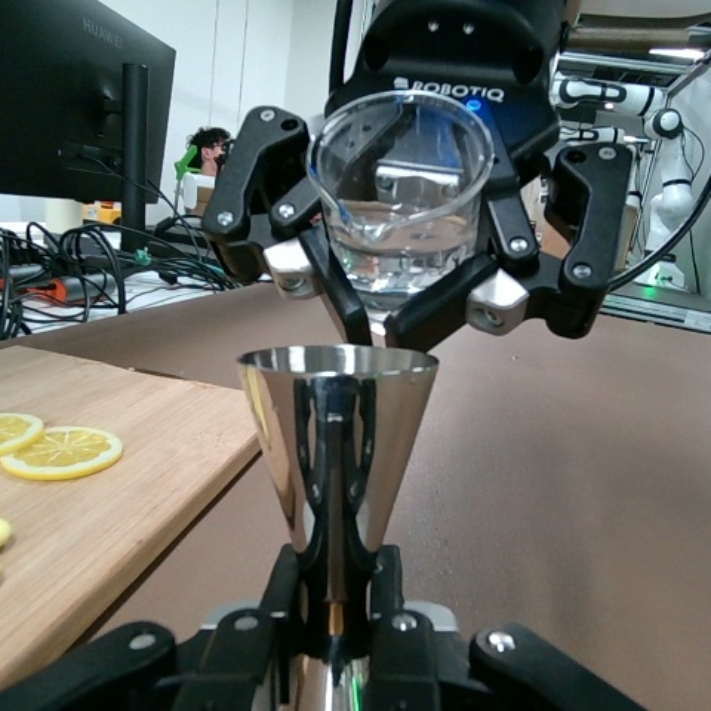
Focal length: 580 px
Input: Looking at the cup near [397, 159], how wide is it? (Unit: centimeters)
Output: Somewhere near 6.3 centimeters.
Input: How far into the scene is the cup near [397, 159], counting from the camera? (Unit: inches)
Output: Around 7.7 inches.
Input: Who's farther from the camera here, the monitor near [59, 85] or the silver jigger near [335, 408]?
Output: The monitor lies farther out.
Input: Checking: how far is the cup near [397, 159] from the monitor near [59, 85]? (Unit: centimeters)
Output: roughly 91.2 centimeters
